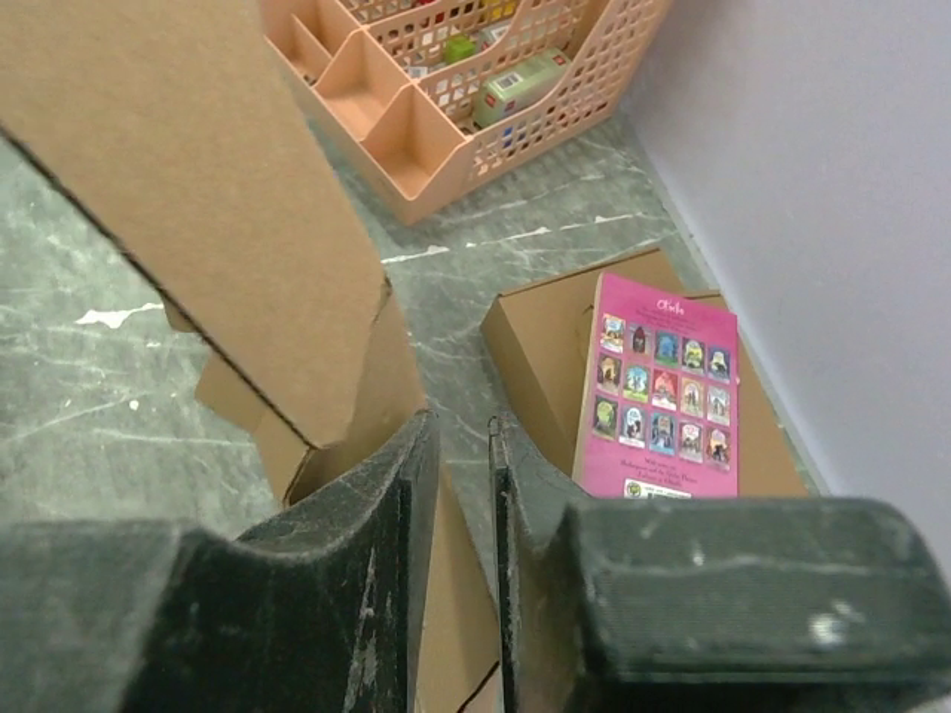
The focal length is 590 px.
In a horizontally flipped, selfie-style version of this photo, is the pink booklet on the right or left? Left
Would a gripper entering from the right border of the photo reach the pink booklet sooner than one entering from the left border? Yes
